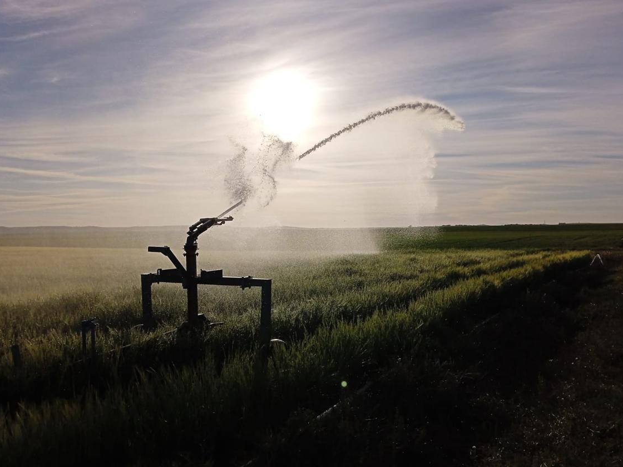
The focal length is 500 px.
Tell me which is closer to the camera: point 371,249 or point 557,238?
point 371,249

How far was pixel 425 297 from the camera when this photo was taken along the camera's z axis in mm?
12331

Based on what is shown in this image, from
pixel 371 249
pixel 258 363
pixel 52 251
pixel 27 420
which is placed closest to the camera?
pixel 27 420

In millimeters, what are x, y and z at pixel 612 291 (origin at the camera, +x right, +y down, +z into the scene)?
(10847, 2078, 18155)

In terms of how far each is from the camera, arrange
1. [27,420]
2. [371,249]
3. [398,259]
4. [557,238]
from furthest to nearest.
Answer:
[557,238] → [371,249] → [398,259] → [27,420]

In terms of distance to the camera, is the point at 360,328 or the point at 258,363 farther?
the point at 360,328

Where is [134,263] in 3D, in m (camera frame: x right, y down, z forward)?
(-11.76, 1.98, 33.55)

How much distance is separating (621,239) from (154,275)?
74.5 metres

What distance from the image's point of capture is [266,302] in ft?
25.0

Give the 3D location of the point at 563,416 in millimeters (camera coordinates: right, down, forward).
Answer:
(3118, 2271, 6236)

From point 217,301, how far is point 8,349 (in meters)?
5.67

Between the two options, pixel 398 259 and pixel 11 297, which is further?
pixel 398 259

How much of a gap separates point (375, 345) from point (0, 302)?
1216 cm

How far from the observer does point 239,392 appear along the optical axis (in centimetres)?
532

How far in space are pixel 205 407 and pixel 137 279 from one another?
63.3 feet

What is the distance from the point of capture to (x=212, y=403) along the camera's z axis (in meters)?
5.06

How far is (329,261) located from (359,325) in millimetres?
21681

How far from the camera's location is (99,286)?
755 inches

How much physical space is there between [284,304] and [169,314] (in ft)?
8.55

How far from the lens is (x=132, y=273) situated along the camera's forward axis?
2598 cm

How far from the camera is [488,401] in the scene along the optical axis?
667 cm

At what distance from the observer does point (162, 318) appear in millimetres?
11014

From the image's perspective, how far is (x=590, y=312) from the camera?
13685 millimetres
